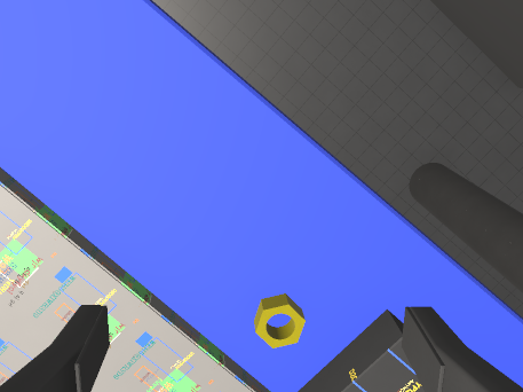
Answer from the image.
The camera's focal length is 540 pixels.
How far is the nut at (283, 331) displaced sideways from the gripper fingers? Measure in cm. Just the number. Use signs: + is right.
2.2

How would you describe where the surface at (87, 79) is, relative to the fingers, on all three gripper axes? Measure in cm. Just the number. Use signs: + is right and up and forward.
[-8.3, 5.8, 14.5]

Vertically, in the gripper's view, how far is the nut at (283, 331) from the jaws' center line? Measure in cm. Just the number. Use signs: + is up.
-8.9

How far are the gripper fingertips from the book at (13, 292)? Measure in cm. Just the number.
19.1

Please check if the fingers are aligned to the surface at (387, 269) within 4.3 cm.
Nope.

